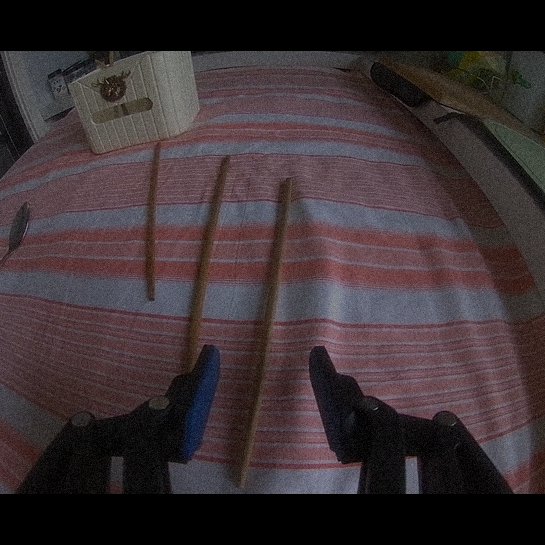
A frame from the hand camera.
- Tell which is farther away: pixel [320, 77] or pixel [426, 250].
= pixel [320, 77]
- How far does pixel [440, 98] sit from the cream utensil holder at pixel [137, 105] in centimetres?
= 40.7
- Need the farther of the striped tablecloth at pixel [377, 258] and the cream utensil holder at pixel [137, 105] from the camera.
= cream utensil holder
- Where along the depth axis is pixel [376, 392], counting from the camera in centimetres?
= 13.0
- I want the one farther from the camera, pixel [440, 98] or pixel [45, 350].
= pixel [440, 98]
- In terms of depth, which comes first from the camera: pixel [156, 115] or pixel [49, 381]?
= pixel [49, 381]
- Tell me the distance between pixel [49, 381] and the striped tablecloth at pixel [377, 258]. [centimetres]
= 25.2
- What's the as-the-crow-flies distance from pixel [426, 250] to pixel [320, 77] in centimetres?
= 51.1
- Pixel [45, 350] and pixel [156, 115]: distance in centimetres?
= 29.3
